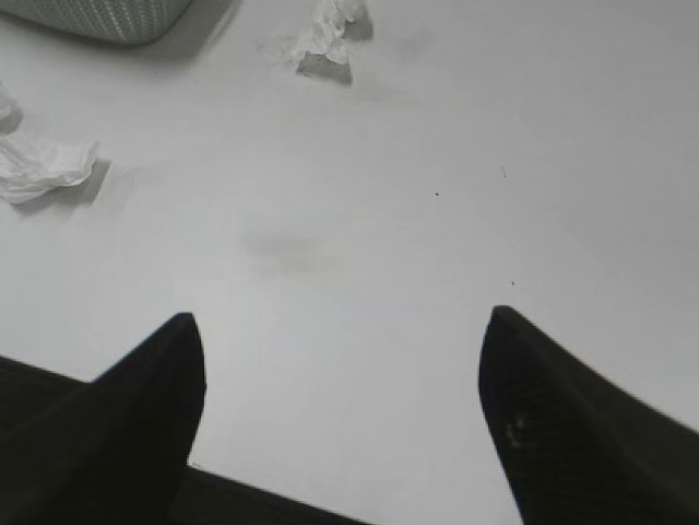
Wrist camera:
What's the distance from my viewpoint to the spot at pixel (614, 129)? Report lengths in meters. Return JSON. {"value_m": 0.416}
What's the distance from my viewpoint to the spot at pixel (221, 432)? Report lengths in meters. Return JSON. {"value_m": 0.299}
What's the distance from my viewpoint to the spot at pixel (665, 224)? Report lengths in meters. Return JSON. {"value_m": 0.377}
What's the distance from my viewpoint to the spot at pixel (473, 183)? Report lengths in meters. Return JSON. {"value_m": 0.387}
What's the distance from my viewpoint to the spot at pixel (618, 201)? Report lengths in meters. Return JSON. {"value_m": 0.385}
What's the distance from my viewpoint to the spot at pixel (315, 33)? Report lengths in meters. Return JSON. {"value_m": 0.430}
